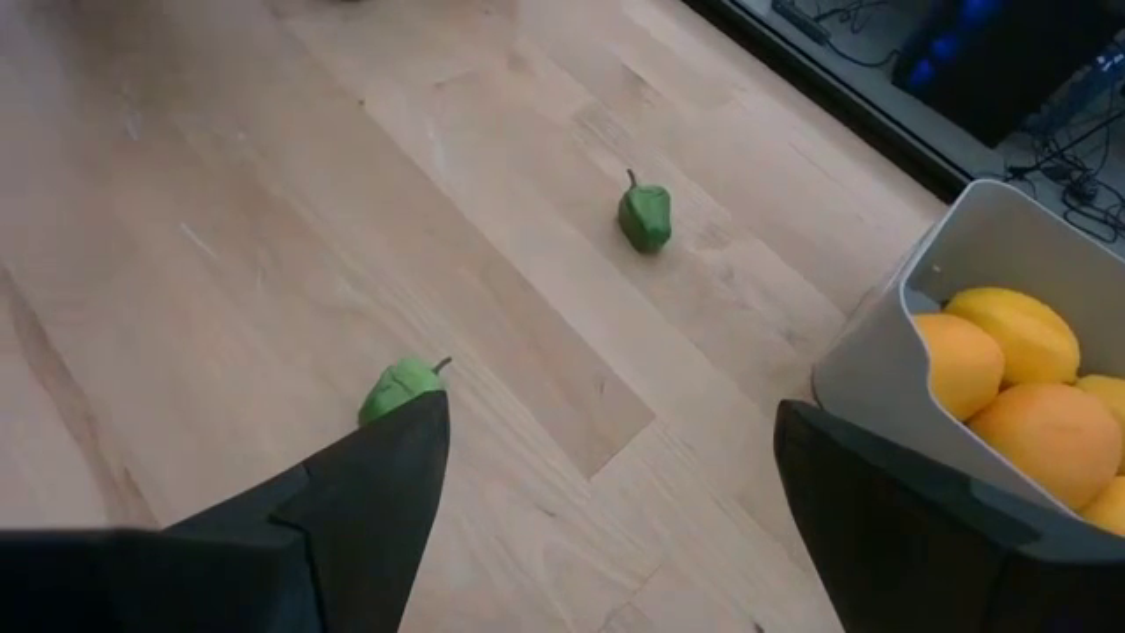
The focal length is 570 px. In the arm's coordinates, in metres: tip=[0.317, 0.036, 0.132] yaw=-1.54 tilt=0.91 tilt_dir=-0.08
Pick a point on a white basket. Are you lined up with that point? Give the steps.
White basket: at (1002, 245)
Spot straight below the gripper: (540, 548)
Offset right in the image: about 0.250 m
Offset up in the image: about 0.156 m
Image right, in the arm's axes = (cos(yaw), sin(yaw)) = (cos(-1.54), sin(-1.54)) = (0.031, -1.000)
Image up, in the arm's axes = (-sin(yaw), cos(yaw)) = (1.000, 0.031)
Move = offset right * image right + offset up * image up = 0.250 * (0.031, -1.000) + 0.156 * (1.000, 0.031) = (0.164, -0.245) m
Goal = tip + move = (0.317, 0.036) + (0.164, -0.245) = (0.481, -0.209) m
Length of the move = sqrt(0.164^2 + (-0.245)^2) = 0.295 m
Lined up (within 0.02 m)? 0.295 >= 0.02, so no
